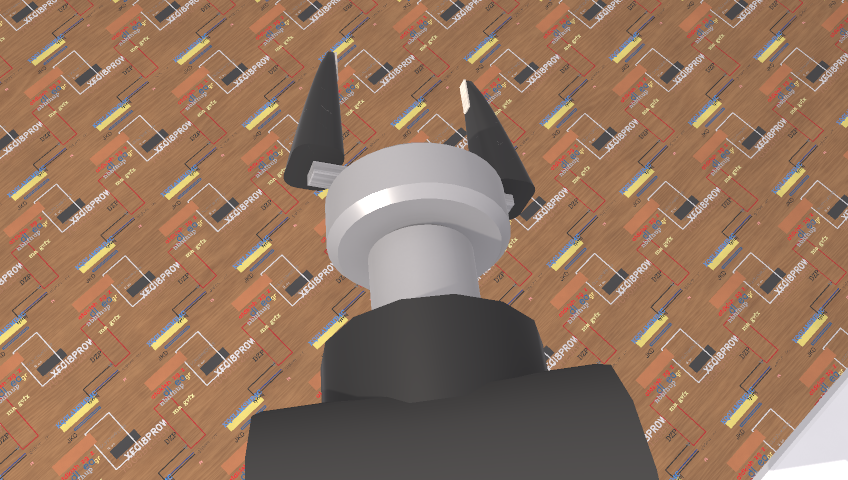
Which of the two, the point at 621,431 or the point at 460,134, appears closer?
the point at 621,431

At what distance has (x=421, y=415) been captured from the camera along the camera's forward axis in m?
0.284

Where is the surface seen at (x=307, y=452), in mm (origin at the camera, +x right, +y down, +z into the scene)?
(-33, 60, 273)

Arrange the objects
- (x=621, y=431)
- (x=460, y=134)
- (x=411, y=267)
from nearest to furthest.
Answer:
(x=621, y=431), (x=411, y=267), (x=460, y=134)

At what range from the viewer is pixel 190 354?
1.366 meters

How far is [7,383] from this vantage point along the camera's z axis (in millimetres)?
1351

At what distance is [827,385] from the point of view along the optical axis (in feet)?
4.439

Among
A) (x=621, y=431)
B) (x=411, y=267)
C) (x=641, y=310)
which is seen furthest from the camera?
(x=641, y=310)

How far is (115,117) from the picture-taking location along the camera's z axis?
149.2 cm

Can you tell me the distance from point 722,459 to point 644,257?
11.89 inches

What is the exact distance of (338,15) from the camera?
1.555m

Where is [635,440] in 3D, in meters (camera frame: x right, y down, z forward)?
(0.059, 0.056, 0.270)

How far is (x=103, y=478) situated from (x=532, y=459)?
1.168 metres

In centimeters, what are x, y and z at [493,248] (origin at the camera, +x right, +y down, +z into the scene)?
(2.7, 0.3, 37.7)

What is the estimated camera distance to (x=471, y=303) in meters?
0.315

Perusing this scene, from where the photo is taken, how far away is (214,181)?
4.777ft

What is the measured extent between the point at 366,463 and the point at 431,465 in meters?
0.018

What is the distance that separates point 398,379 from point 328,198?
0.100 metres

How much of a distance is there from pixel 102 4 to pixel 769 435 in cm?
120.6

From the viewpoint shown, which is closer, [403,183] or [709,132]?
[403,183]

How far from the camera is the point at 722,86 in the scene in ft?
4.963

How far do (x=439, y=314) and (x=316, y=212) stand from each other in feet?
3.749
